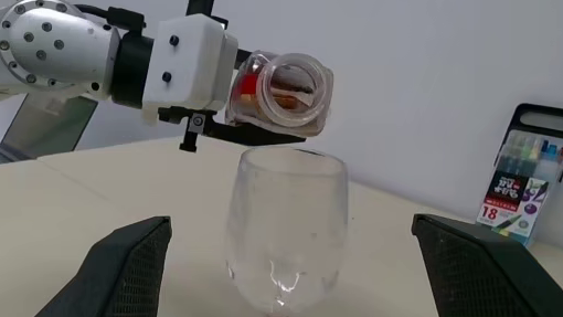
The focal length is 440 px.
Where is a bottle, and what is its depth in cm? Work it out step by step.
Pixel: (280, 92)
Edges: (273, 130), (287, 54)
Span in the image = √((287 - 273)² + (130 - 54)²) = 77 px
Real span ≈ 4.2 cm
Depth = focal length × real span / span in the image = 440 × 4.2 / 77 = 24.0 cm
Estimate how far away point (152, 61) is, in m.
0.233
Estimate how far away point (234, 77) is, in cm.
24.9
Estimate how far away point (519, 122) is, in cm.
57.5
